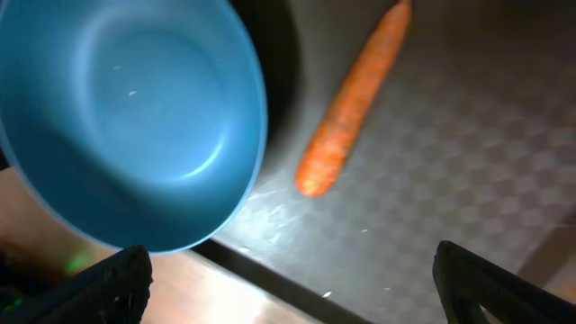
Q1. Shift needed to aim at the light-blue bowl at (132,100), excluding any forward motion? (in centimetres) Answer in a sentence.
A1. It needs 12 cm left and 2 cm up.

Q2. Fingertips to the orange carrot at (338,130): how far? (in centimetres) Tell me briefly.
A2. About 11 cm from the orange carrot.

Q3. How far in the gripper's pointing direction does the light-blue bowl lie beyond the fingertips? (in centimetres) Tell me briefly.
A3. The light-blue bowl: 16 cm.

